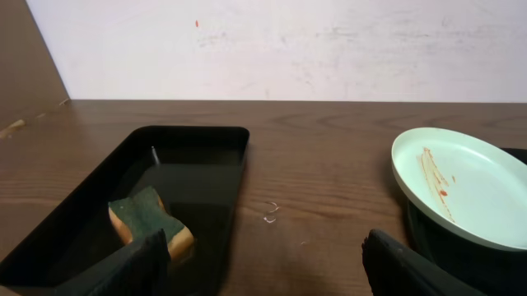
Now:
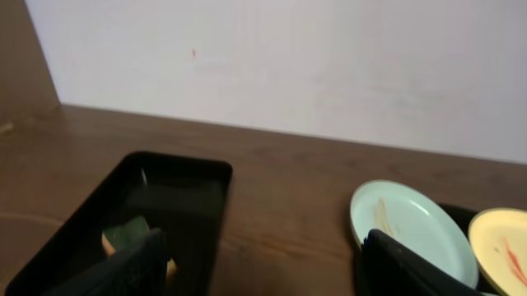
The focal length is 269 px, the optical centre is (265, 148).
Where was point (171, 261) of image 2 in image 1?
[185, 231]
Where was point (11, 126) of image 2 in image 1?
[21, 122]
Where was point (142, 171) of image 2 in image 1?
[153, 150]
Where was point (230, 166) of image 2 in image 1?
[246, 131]
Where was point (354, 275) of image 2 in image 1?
[407, 232]
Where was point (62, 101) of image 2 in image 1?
[71, 96]
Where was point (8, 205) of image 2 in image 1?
[14, 191]
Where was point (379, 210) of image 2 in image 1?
[426, 161]
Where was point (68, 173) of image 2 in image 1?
[76, 157]
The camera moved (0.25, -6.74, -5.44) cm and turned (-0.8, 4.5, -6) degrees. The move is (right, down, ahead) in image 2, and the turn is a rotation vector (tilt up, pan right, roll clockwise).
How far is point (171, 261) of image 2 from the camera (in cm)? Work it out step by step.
In image 1: (185, 231)
Lens distortion: small
Without the rotation = (185, 231) rotated by (0.8, -4.5, 6) degrees = (153, 219)
Disparity in y = 219 − 261 = -42 px
Pixels from centre = 219 − 148 = 71 px
Depth = (focal length × move down − pixels from centre × move ahead) / disparity = (269 × (-6.74) − 71 × (-5.44)) / (-42) = (-1813.06 − (-386.24)) / (-42) = -1426.82 / (-42) = 34.0 cm
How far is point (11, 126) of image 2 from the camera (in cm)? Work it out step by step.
In image 1: (21, 122)
Lens distortion: small
Without the rotation = (21, 122) rotated by (0.8, -4.5, 6) degrees = (-16, 87)
Disparity in y = 87 − 126 = -39 px
Pixels from centre = 87 − 148 = -61 px
Depth = (focal length × move down − pixels from centre × move ahead) / disparity = (269 × (-6.74) − (-61) × (-5.44)) / (-39) = (-1813.06 − 331.84) / (-39) = -2144.9 / (-39) = 55.0 cm
